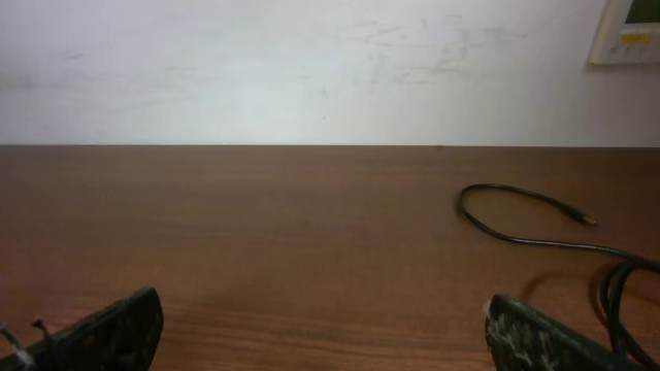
Q: Compute the depth difference, the point at (231,68) minus the point at (166,342).
A: about 12.0 inches
Q: Relative to the camera, is the point at (328,53) nearer than the point at (565,231)? True or false?
A: false
Q: i need the depth for the point at (625,106)
A: about 21.7 inches
Q: how far is the point at (508,159) from the point at (625,106) in real life
A: about 8.3 inches
Q: Under 31 inches from the camera, the point at (547,51)? True or false?
A: true
Q: How far does the point at (565,231) sit from the point at (328,53)?
A: about 16.7 inches
Q: Measure how far the point at (166,342) and the point at (547,51) are from each other.
A: about 25.2 inches
